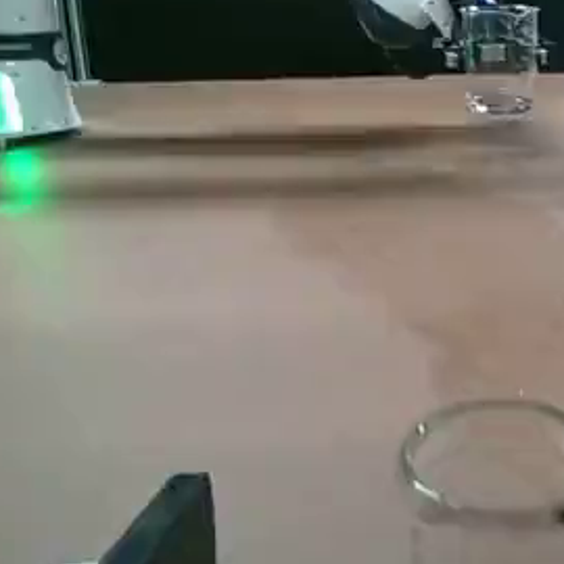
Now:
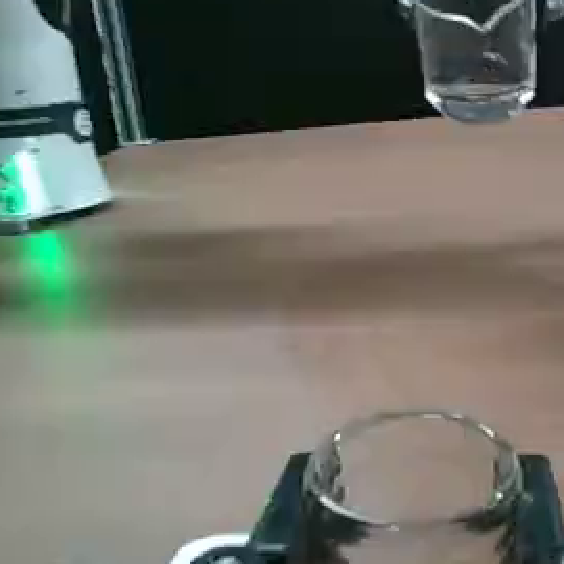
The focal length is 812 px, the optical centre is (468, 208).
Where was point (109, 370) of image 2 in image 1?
[132, 245]
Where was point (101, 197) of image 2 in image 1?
[73, 123]
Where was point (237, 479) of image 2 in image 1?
[265, 307]
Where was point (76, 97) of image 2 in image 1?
[57, 28]
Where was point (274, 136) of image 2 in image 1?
[219, 85]
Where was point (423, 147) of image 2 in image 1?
[361, 99]
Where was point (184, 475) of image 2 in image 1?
[223, 304]
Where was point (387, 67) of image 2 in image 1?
[329, 27]
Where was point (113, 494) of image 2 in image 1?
[170, 314]
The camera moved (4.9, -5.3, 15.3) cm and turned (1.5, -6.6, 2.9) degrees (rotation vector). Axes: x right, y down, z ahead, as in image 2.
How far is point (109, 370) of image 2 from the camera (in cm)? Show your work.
Same point in image 1: (132, 245)
Lens distortion: small
With the camera's turn undone = (132, 245) rotated by (-1.5, 6.6, -2.9) degrees = (239, 278)
Disparity in x = 239 - 109 = 130 px
Pixels from centre = 239 - 468 = -229 px
Depth = (focal length * move right - pixels from centre * move ahead) / disparity = (812 * 4.9 - (-229) * 15.3) / 130 = (3978.8 - (-3503.7)) / 130 = 7482.5 / 130 = 57.6 cm
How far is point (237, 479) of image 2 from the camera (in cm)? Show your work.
Same point in image 1: (265, 307)
Lens distortion: small
With the camera's turn undone = (265, 307) rotated by (-1.5, 6.6, -2.9) degrees = (367, 334)
Disparity in y = 334 - 479 = -145 px
Pixels from centre = 334 - 208 = 126 px
Depth = (focal length * move down - pixels from centre * move ahead) / disparity = (812 * (-5.3) - 126 * 15.3) / (-145) = (-4303.6 - 1927.8) / (-145) = -6231.4 / (-145) = 43.0 cm
